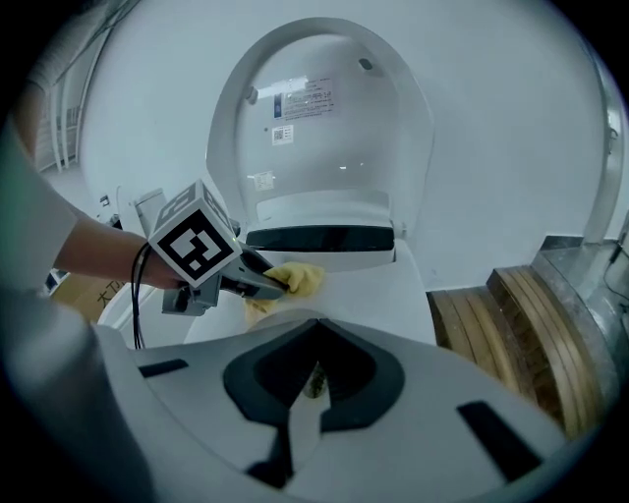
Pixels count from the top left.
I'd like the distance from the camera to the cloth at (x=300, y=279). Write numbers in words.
nine inches

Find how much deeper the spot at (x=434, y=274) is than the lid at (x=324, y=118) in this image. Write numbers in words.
eleven inches

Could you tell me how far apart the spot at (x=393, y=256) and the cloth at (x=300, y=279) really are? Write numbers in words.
six inches

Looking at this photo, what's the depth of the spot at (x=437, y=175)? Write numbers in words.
fourteen inches

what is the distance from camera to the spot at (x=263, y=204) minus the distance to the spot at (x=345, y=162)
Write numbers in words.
three inches

